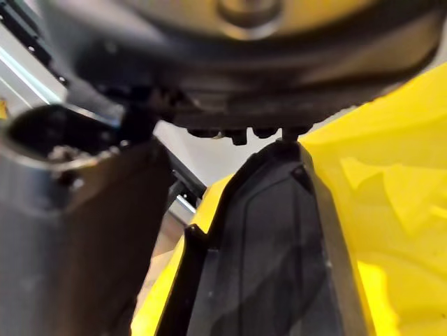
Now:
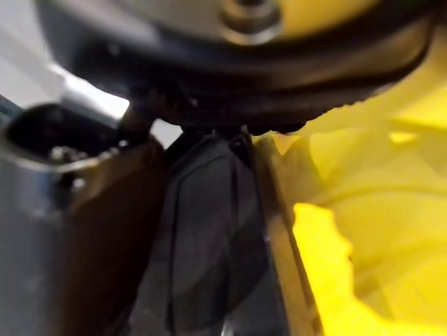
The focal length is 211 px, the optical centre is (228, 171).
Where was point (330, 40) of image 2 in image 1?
on the gripper
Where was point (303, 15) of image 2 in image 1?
moved
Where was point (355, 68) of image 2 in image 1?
on the gripper
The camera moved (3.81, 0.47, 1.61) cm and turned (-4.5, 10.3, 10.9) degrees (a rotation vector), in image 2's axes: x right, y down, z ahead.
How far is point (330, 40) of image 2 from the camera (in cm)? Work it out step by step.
In image 1: it moves with the camera, so can't triangulate
Estimated depth ~ 4.5 cm
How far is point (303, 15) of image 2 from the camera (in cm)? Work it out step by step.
In image 1: it moved, so can't triangulate
Estimated depth ~ 4.2 cm
